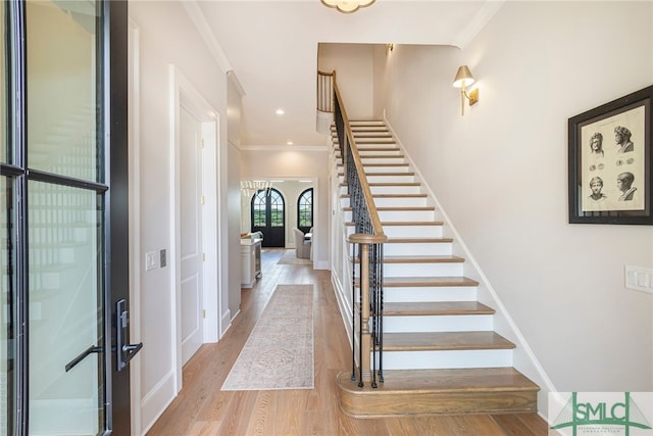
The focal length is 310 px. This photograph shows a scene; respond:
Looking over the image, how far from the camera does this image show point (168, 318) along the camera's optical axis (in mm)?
2176

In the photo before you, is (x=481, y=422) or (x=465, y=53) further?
(x=465, y=53)

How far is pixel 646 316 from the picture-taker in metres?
1.46

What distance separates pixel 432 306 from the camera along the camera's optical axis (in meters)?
2.74

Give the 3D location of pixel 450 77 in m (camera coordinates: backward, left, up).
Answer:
(-3.44, -1.36, 1.54)

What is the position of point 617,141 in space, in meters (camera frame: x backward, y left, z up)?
(-1.54, -1.43, 0.38)

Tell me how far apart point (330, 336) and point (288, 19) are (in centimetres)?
304

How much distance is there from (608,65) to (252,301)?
15.1 ft

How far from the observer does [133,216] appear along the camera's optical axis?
1.73 metres

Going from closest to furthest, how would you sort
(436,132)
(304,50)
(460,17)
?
(460,17) < (304,50) < (436,132)

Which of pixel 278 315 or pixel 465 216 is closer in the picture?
pixel 465 216

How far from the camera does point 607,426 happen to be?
1711 mm

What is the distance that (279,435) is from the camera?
1873 mm

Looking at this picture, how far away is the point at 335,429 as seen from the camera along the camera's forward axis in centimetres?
193

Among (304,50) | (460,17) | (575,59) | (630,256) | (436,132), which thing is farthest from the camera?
(436,132)

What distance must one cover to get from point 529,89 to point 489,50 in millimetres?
703

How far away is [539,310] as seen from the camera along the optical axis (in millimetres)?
2127

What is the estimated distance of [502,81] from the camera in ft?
8.09

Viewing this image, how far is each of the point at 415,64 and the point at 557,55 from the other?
9.60ft

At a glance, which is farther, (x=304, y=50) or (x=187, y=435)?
(x=304, y=50)

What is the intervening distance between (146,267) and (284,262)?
7.09 m

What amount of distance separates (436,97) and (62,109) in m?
3.79

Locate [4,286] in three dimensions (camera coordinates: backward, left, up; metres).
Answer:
(-0.63, 0.64, -0.14)
